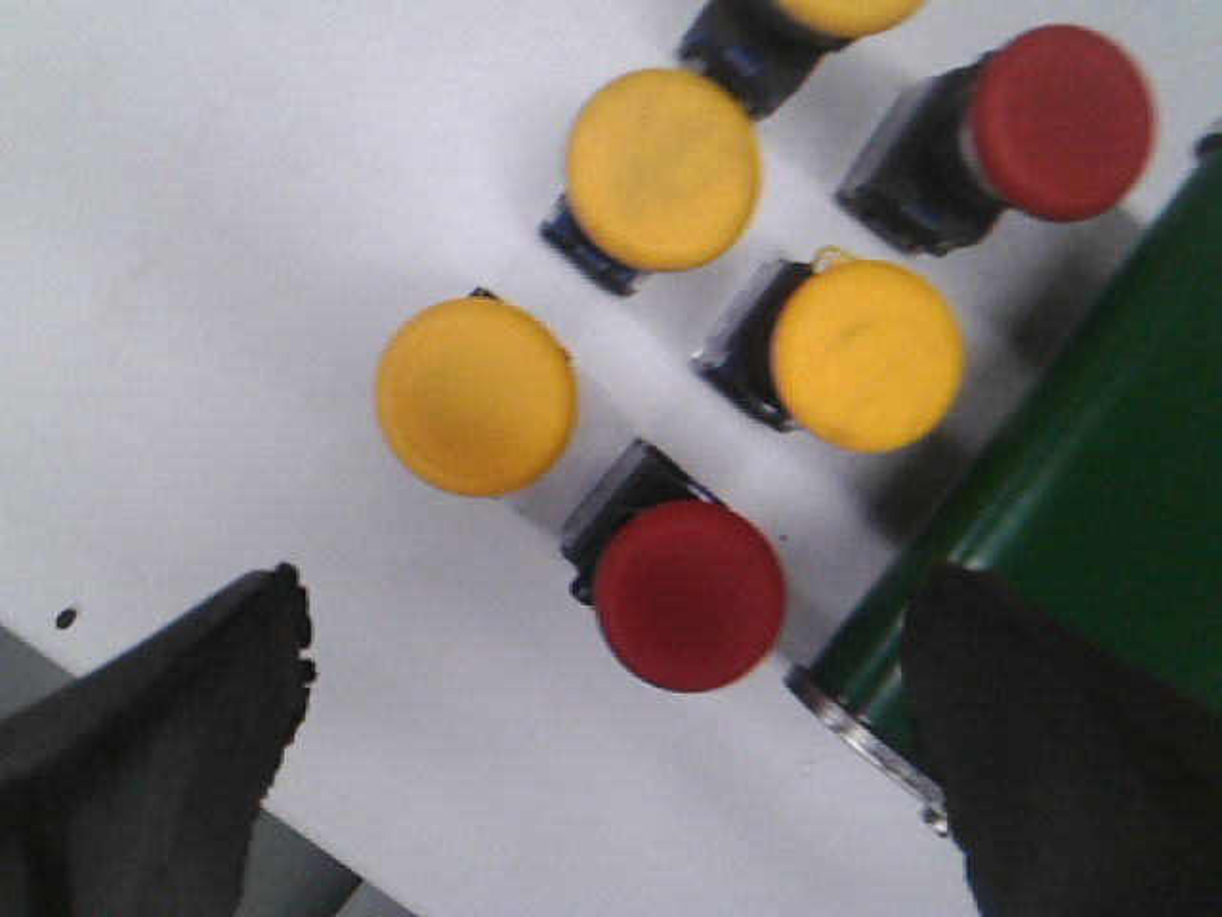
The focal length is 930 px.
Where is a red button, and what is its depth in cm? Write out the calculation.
Pixel: (690, 583)
Endpoints: (621, 529), (755, 663)
Size in pixels = √((755 − 621)² + (663 − 529)²) = 190 px
True size ≈ 3.8 cm
Depth = focal length × true size ÷ size in pixels = 930 × 3.8 ÷ 190 = 18.6 cm
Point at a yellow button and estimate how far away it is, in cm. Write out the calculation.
Pixel: (663, 153)
Endpoints: (663, 69), (663, 270)
Size in pixels = 270 − 69 = 201 px
True size ≈ 3.8 cm
Depth = focal length × true size ÷ size in pixels = 930 × 3.8 ÷ 201 = 17.6 cm
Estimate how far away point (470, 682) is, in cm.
25.8
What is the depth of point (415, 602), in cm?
25.5
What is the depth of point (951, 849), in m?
0.281
